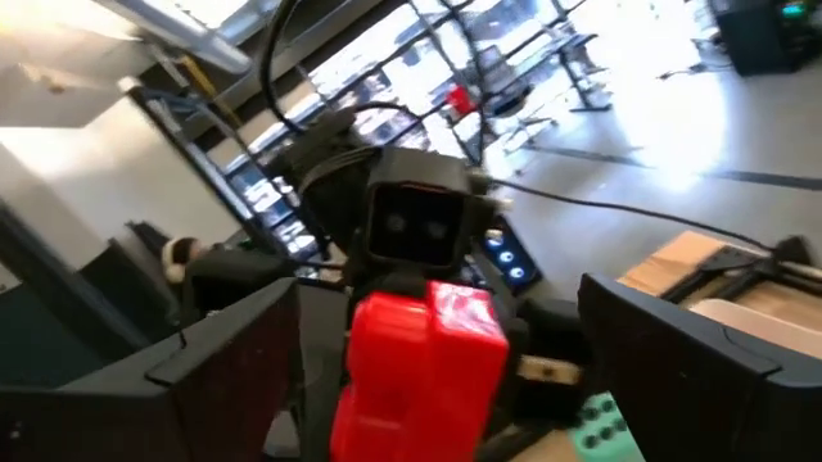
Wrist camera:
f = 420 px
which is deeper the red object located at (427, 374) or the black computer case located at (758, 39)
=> The black computer case lies farther out.
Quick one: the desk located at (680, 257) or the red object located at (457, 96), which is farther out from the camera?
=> The red object, by depth.
